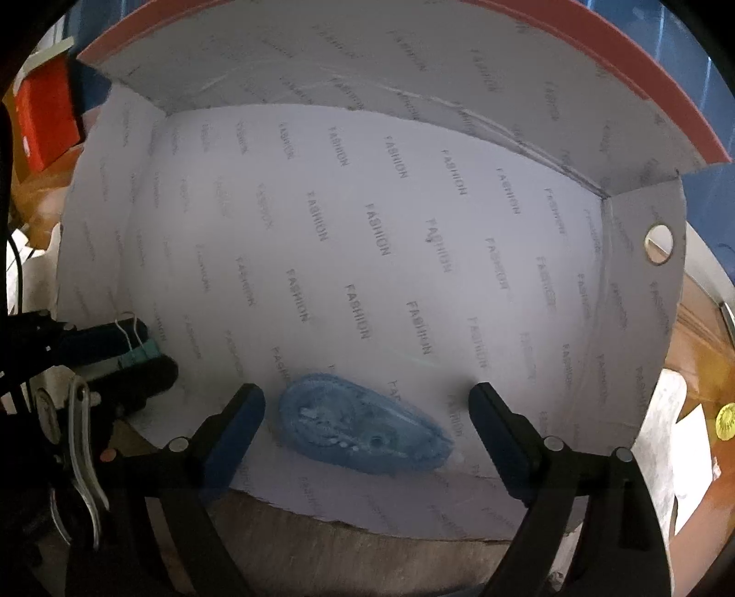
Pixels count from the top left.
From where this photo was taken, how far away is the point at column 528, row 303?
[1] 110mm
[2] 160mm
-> 1
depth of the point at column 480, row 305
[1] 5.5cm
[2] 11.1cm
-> 2
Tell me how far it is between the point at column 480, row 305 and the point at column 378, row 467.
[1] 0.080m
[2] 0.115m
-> 1
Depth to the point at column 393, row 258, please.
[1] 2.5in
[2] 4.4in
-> 2
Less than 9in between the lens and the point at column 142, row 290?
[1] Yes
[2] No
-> 1
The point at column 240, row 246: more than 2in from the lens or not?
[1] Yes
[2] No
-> 1
